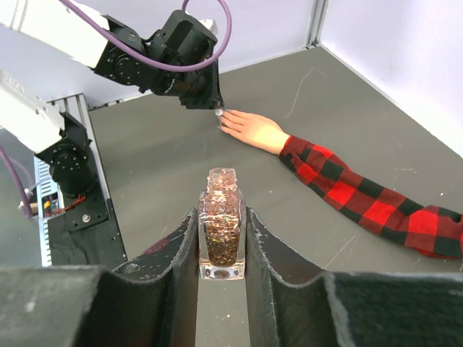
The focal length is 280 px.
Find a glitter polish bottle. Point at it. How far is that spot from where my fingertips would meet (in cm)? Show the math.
Where the fingertips would meet: pixel (224, 214), depth ~ 14.9 cm
Glitter polish bottle: pixel (222, 206), depth ~ 12.0 cm
Forward = object depth - fingertip depth = 12.0 - 14.9 = -2.9 cm
Right of the fingertips ~ 0.0 cm
Down from the fingertips ~ -0.7 cm
Total distance = sqrt(forward**2 + right**2 + down**2) = sqrt((-2.9)**2 + 0.0**2 + (-0.7)**2) = 3.0 cm
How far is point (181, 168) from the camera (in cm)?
59.0
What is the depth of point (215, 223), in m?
0.12
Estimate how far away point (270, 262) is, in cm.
8.2
